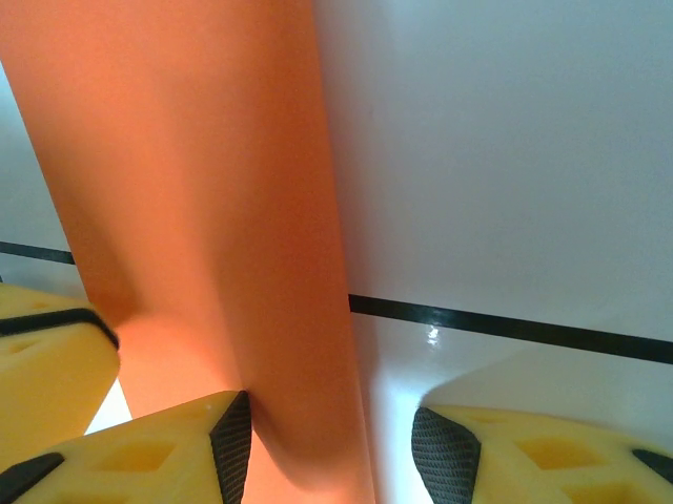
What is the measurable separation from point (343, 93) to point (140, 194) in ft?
0.155

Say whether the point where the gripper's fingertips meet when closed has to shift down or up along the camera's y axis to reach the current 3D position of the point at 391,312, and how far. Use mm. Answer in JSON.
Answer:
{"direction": "up", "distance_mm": 25}

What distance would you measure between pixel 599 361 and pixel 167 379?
0.096 meters

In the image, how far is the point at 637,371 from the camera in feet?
0.195

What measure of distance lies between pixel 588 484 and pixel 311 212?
56mm

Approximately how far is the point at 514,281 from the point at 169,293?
0.071 metres

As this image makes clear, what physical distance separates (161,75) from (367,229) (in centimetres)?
4.2

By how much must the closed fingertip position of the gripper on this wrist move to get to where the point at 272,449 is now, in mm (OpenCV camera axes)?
(-17, 12, 7)

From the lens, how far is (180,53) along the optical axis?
6.4cm

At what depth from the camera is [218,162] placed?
70 millimetres

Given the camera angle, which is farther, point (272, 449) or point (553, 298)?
point (272, 449)

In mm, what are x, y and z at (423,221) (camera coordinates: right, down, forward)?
(13, -5, 63)

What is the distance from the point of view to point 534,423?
0.233 feet

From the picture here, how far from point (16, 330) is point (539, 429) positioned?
106 mm

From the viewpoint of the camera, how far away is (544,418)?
0.071 m

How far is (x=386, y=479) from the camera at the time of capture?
90 millimetres

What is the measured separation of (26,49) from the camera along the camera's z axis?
8.0cm

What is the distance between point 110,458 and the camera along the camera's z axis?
6.6 centimetres

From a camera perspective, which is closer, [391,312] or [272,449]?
[391,312]

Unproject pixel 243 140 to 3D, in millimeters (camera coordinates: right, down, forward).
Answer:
(-15, -18, 65)

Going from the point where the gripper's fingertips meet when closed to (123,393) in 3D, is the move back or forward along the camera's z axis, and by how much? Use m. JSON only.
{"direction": "forward", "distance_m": 0.027}

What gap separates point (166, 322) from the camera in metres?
0.097

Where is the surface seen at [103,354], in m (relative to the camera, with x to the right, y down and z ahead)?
(-0.056, 0.024, 0.099)

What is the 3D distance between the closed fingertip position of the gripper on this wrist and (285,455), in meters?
0.020

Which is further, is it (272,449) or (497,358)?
(272,449)
